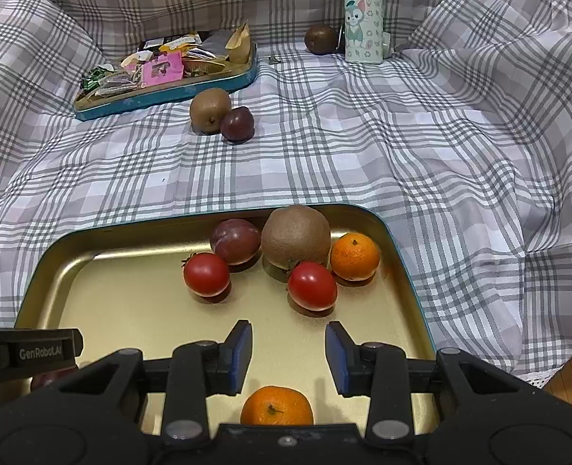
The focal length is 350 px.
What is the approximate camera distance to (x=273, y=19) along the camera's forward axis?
57.2 cm

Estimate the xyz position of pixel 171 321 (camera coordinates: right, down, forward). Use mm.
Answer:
(-90, 70, 263)

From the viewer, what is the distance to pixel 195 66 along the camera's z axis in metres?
0.49

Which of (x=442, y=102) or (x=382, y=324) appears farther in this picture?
(x=442, y=102)

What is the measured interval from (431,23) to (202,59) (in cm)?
37.7

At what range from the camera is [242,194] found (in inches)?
12.80

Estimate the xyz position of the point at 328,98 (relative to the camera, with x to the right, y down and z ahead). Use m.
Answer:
(0.053, -0.171, 0.425)

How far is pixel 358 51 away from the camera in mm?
516

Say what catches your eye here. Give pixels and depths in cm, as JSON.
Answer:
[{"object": "mandarin", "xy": [277, 405], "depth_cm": 17.6}, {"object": "kiwi", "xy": [210, 109], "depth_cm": 38.4}, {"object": "gold tray", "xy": [129, 305], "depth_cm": 27.3}, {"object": "dark fruit", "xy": [320, 39], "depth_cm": 55.8}, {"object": "patterned bottle", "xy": [363, 10], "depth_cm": 47.7}, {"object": "plum", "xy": [238, 124], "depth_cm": 37.4}]

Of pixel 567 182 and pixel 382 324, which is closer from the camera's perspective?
pixel 382 324

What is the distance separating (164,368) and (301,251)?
18.1cm

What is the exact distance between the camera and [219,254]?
280 mm

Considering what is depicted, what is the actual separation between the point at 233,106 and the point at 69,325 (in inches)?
13.19

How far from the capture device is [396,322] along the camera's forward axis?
0.25 metres

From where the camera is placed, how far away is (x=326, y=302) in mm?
245

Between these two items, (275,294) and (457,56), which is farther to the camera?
(457,56)

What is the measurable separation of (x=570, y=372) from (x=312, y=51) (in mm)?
1031

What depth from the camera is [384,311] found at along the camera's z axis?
25.5 centimetres
